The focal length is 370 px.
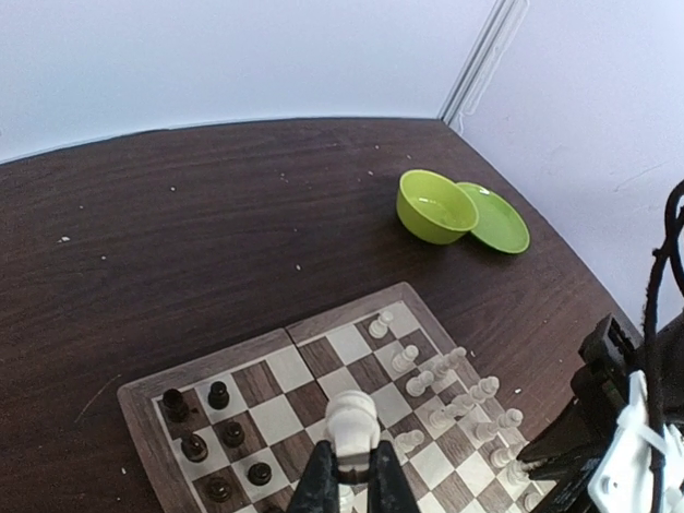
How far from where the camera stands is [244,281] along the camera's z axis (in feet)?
1.135

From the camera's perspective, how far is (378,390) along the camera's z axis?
28.3cm

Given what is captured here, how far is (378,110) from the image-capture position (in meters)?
0.713

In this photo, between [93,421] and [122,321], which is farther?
[122,321]

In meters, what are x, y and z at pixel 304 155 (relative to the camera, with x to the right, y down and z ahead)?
(-0.054, -0.146, 0.517)

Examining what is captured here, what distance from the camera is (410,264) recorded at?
43.0 centimetres

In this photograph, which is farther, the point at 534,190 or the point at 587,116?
the point at 534,190

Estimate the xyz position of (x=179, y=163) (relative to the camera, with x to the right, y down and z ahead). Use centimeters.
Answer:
(-20.8, -12.0, 43.0)

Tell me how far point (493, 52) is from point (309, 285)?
2.262 feet

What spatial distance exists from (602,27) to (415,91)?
0.420 metres

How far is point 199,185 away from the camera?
0.413m

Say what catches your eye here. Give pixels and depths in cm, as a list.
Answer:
- green plate [496, 219]: 55.7 cm
- green bowl [435, 205]: 49.9 cm

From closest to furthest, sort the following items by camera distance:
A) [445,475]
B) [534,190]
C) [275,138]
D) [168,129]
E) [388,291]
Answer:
[445,475]
[388,291]
[168,129]
[275,138]
[534,190]

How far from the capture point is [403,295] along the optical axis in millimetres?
361

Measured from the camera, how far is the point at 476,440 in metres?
0.274

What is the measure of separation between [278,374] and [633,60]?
756 millimetres

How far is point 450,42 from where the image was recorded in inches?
25.86

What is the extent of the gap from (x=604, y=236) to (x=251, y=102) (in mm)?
695
